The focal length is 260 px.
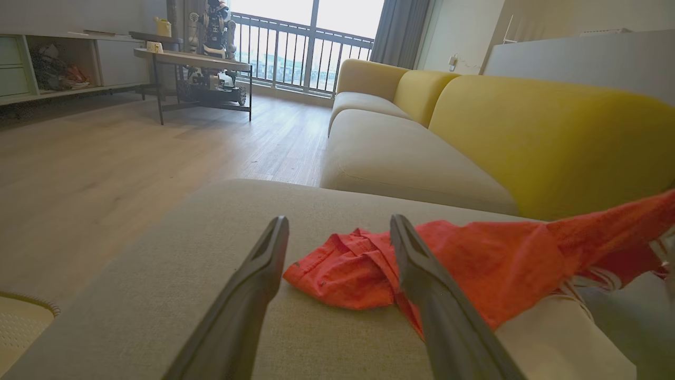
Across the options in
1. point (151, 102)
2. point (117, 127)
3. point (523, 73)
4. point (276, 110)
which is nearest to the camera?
point (523, 73)

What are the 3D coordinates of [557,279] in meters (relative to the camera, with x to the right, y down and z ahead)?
(0.197, 0.087, 0.223)

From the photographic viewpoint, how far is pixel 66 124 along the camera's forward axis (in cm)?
157.0

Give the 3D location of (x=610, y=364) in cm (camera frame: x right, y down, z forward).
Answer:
(23.0, 15.3, 19.7)

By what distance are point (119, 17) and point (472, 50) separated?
10.014ft

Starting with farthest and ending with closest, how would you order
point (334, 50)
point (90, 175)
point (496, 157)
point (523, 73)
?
point (334, 50), point (523, 73), point (90, 175), point (496, 157)

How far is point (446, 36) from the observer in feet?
7.88

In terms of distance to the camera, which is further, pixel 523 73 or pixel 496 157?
pixel 523 73

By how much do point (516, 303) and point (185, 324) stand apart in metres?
0.28

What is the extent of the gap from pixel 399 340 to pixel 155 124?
2153mm

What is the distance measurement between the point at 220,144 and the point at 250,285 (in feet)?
5.88

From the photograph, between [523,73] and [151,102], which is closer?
[523,73]

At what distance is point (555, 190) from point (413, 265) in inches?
32.97

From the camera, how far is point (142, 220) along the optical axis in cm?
91.7

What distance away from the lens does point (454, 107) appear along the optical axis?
53.45 inches

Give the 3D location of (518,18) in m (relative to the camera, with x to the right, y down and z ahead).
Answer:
(1.127, -1.017, 1.541)

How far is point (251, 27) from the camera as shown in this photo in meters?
3.48

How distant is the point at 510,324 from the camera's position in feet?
0.80

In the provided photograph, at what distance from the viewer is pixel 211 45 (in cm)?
248.9

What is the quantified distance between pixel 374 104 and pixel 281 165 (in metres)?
0.87

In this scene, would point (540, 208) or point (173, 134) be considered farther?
point (173, 134)

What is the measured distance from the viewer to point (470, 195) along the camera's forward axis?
0.74 m

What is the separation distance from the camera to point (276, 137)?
6.595 ft
